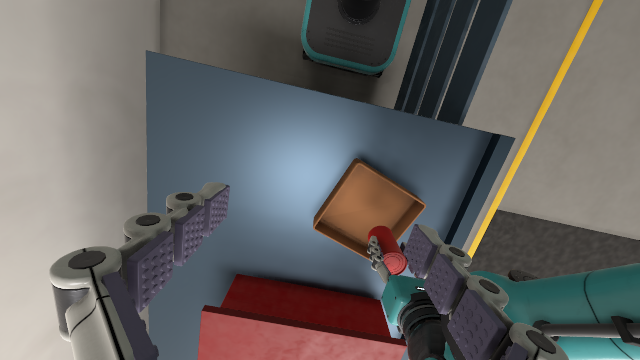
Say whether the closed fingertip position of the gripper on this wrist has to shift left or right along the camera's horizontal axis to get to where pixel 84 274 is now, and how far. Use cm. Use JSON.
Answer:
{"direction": "left", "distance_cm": 6.4}

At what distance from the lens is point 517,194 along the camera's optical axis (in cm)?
161.6

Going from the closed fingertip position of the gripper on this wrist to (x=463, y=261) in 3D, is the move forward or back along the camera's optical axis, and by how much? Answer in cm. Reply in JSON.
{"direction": "back", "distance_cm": 3.2}

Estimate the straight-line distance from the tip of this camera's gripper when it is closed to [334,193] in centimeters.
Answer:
46.3

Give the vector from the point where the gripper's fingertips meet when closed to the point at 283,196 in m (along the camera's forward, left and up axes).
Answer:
(0.513, 0.104, -0.021)

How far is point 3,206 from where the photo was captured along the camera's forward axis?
0.789 meters

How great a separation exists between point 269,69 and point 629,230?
277.9 cm

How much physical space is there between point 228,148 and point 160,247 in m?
0.578

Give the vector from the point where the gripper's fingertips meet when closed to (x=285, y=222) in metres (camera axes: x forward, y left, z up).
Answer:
(0.539, 0.102, -0.100)

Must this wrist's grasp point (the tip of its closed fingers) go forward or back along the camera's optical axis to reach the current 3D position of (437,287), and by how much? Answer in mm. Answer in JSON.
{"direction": "back", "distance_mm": 34}

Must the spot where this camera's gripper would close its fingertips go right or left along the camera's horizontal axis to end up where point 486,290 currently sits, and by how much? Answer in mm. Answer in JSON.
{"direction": "right", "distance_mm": 68}

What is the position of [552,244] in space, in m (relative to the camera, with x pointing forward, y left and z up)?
(1.728, -1.729, -0.480)

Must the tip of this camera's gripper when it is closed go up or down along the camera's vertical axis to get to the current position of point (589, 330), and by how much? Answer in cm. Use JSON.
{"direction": "down", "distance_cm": 5.7}

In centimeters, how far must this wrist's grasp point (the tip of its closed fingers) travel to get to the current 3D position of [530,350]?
10.3

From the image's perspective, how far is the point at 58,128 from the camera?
90.6 cm

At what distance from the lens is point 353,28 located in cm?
110.2

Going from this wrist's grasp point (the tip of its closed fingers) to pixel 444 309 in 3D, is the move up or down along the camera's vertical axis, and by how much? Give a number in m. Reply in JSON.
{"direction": "down", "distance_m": 0.035}

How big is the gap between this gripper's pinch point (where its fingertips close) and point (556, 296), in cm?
16.3

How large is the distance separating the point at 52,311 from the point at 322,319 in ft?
4.204

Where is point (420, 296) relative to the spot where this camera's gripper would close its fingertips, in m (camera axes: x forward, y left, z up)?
(0.166, -0.135, -0.132)
